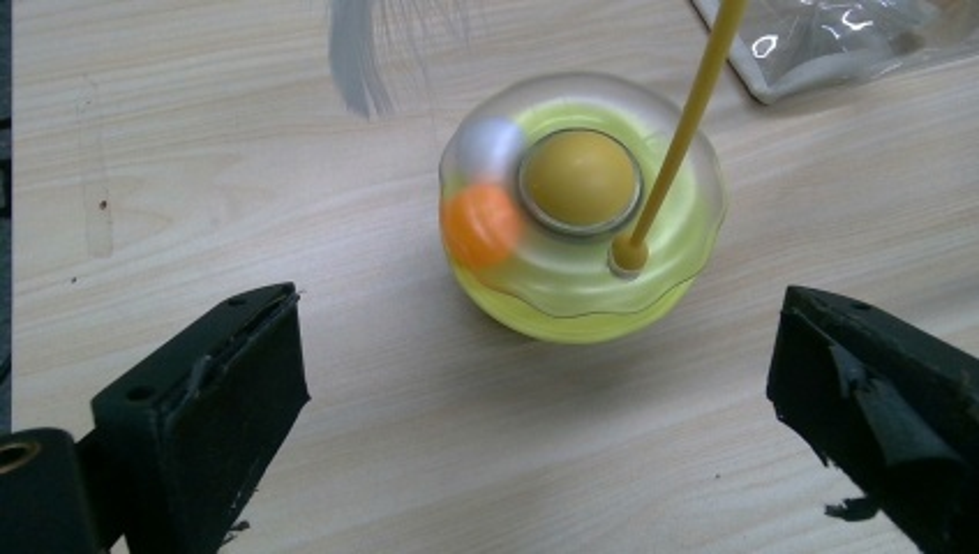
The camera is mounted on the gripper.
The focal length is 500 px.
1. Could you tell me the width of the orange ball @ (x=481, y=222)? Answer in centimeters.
about 2.4 centimeters
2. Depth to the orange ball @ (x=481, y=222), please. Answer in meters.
about 0.149 meters
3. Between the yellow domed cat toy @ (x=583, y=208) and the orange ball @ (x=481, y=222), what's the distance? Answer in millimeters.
about 30 millimeters
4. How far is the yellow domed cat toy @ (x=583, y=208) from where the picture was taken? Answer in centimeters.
about 14.4 centimeters
